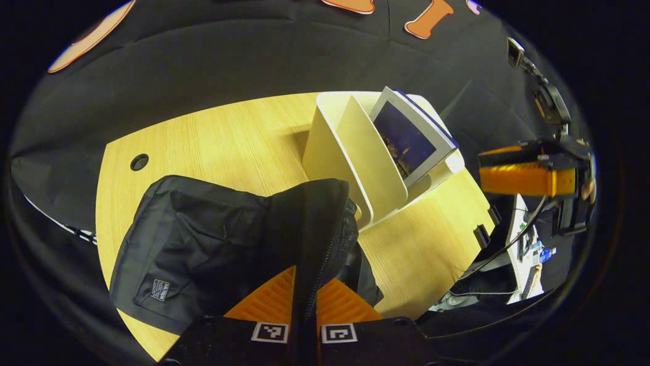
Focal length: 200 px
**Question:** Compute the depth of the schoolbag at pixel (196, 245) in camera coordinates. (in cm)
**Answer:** ~25.4 cm.

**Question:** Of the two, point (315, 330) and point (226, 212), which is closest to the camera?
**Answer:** Point (315, 330).

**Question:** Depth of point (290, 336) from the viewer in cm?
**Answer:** ~5.6 cm.

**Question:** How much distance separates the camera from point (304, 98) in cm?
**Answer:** ~60.9 cm.

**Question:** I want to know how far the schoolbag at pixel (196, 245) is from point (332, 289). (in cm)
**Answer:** ~26.3 cm.

